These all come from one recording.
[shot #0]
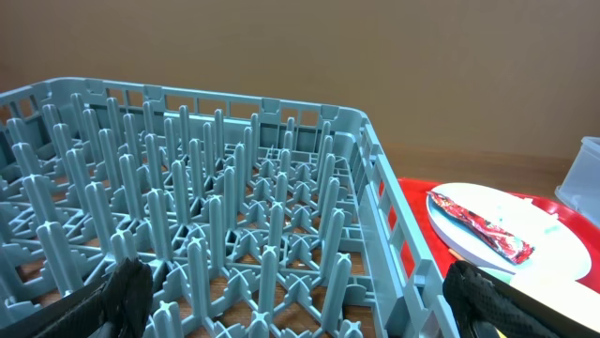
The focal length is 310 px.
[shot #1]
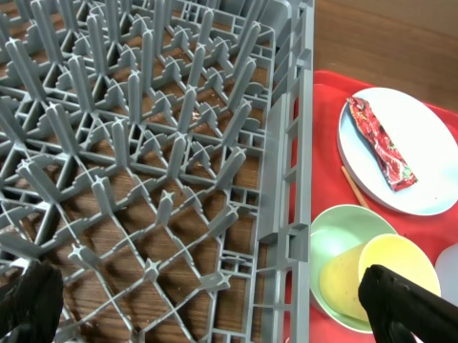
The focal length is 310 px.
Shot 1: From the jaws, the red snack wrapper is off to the right as seen in the photo.
